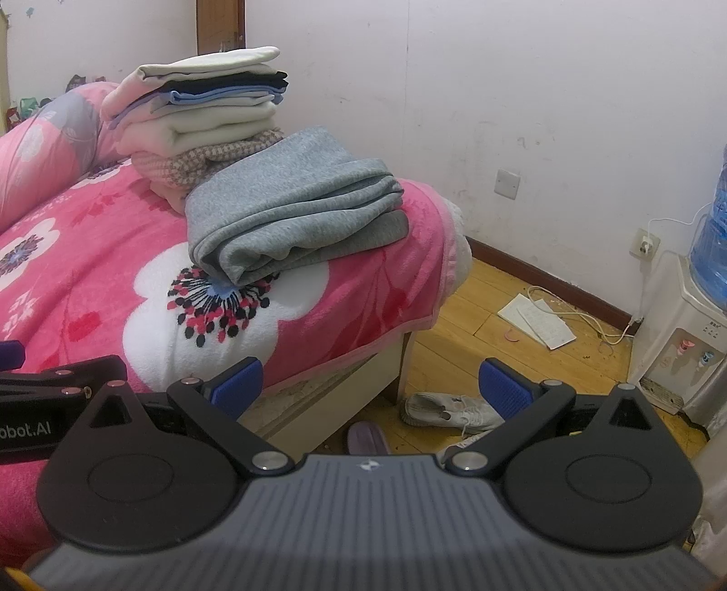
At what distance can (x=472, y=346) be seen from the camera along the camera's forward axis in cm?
90.6

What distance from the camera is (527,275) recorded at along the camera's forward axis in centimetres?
112.5

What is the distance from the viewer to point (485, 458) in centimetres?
5.5

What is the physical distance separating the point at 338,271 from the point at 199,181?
263 mm

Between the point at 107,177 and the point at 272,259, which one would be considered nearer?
the point at 272,259

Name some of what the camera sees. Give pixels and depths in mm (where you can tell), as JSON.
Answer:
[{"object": "pink flowered blanket", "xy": [91, 272], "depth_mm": 329}, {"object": "wooden floor", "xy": [477, 328], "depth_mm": 961}, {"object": "folded grey garment", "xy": [296, 207], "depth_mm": 325}, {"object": "purple slipper", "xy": [368, 438], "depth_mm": 671}, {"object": "water dispenser", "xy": [682, 336]}]

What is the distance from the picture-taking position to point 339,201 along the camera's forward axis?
0.35 metres

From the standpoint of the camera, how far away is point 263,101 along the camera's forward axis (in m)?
0.46

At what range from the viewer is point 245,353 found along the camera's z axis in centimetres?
30.3

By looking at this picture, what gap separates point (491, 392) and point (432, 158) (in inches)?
46.69

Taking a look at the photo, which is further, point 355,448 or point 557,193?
point 557,193

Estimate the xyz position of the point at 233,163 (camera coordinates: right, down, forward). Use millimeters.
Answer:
(-212, -187, 471)

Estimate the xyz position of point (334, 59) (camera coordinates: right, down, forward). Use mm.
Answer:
(-158, -972, 1232)

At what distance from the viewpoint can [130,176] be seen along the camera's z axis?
2.077 feet

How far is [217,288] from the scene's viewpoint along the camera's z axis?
311mm

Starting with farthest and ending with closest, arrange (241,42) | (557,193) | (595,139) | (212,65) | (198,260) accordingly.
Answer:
1. (241,42)
2. (557,193)
3. (595,139)
4. (212,65)
5. (198,260)

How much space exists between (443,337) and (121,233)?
0.81 meters

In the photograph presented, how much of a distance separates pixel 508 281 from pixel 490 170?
15.25 inches
